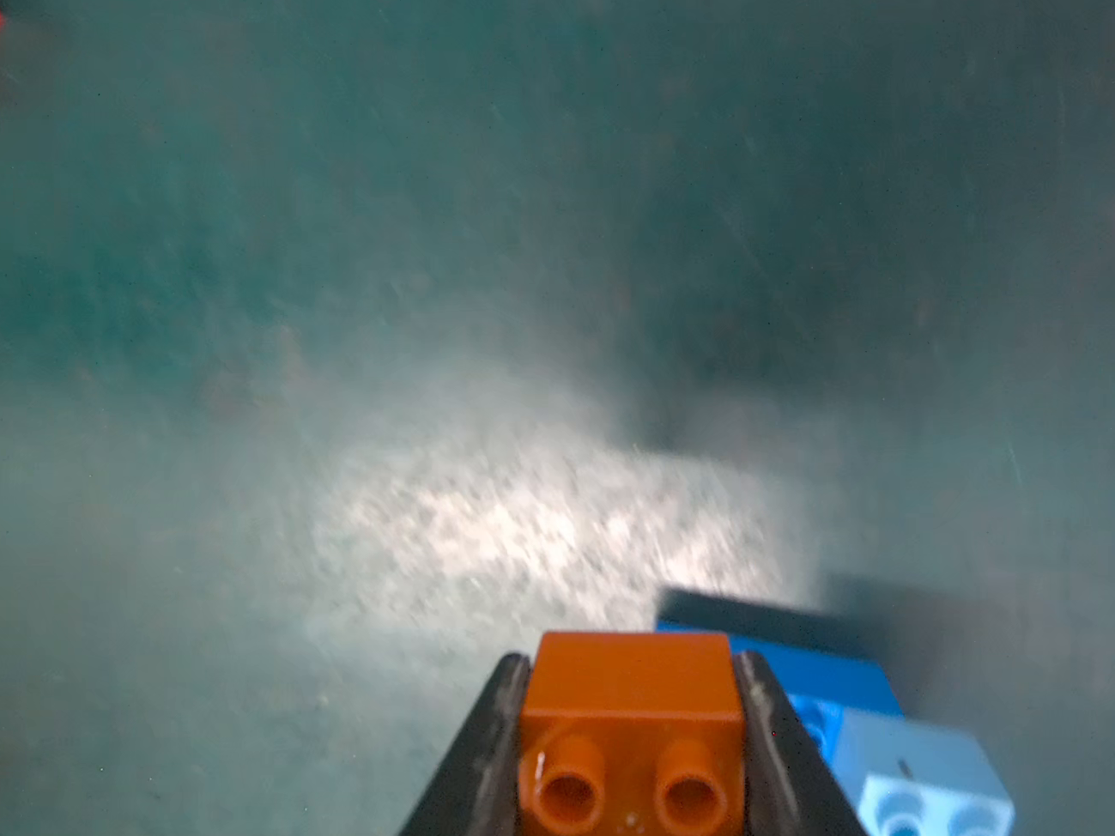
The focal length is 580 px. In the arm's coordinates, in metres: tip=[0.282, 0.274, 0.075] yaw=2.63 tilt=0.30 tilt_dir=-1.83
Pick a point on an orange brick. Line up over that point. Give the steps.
Orange brick: at (631, 736)
Spot straight below the gripper: (611, 696)
Error right in the image ≈ 0.004 m
Error up in the image ≈ 0.011 m, ignoring height (the point only appears below the landing spot because of the viewpoint)
Image right, in the arm's axes = (cos(yaw), sin(yaw)) = (cos(2.63), sin(2.63)) = (-0.872, 0.490)
Image up, in the arm's axes = (-sin(yaw), cos(yaw)) = (-0.490, -0.872)
Move = error right × image right + error up × image up = 0.004 × (-0.872, 0.490) + 0.011 × (-0.490, -0.872) = (-0.009, -0.008) m
Target = tip + move = (0.282, 0.274) + (-0.009, -0.008) = (0.273, 0.266) m
Length of the move = √((-0.009)² + (-0.008)²) = 0.012 m
Lined up already (within 0.02 m)? 0.012 < 0.02, so yes
